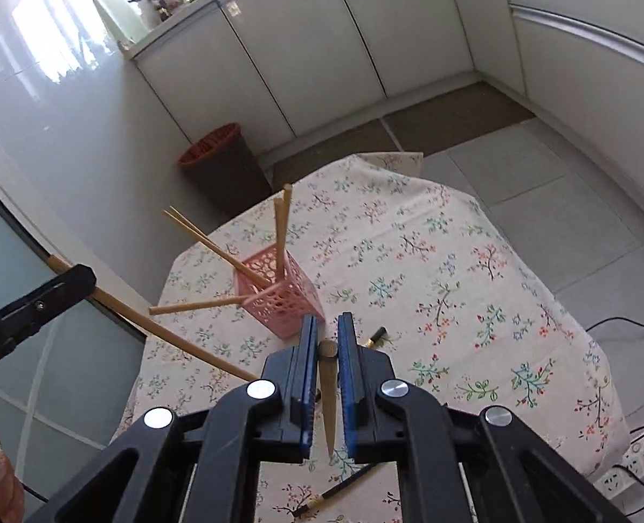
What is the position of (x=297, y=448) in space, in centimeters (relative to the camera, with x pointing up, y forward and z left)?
(-4.3, 6.7, 0.6)

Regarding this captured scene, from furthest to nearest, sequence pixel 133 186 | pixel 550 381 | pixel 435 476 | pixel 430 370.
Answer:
pixel 133 186
pixel 430 370
pixel 550 381
pixel 435 476

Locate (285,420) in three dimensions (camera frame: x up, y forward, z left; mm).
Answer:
(-38, 73, 9)

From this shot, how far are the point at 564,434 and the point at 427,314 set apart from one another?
0.213 m

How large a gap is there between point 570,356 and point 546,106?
84.1 cm

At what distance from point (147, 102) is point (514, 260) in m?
1.254

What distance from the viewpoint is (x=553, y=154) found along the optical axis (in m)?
0.752

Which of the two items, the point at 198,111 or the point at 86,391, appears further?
the point at 198,111

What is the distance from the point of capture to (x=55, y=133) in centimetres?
58.7

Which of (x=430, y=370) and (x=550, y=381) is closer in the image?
(x=550, y=381)

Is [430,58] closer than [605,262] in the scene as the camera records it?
No

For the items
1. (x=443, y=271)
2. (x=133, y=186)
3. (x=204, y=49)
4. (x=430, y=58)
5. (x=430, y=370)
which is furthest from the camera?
(x=430, y=58)

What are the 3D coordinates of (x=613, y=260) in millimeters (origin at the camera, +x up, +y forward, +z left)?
(-8, 502, -617)

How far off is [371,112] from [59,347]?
1.297 m

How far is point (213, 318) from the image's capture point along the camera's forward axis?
53.5 centimetres

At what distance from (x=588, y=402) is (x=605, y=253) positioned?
1.612 feet

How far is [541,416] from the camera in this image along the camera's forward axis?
239mm

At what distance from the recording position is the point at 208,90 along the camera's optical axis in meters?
1.102

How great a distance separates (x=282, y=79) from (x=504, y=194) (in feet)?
2.887

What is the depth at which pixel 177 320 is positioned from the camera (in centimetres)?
57.5

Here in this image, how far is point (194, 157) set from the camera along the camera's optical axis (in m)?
1.166

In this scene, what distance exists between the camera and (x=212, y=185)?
43.38 inches

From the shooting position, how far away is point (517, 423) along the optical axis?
0.204ft
